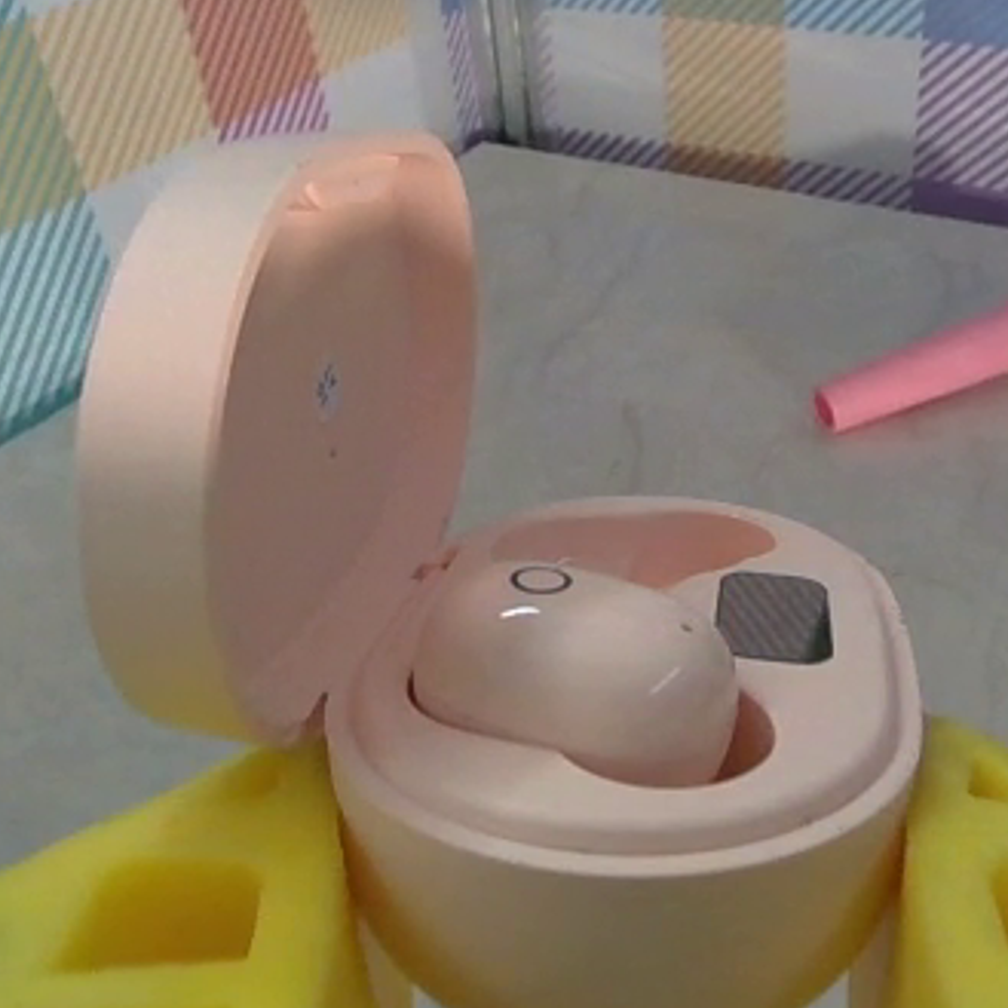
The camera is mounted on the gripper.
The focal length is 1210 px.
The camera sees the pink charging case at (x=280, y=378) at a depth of 80 mm.
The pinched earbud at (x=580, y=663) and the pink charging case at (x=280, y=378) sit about 28 mm from each other.
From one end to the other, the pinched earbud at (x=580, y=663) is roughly 21 mm.
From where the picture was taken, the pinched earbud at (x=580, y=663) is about 72 mm away.
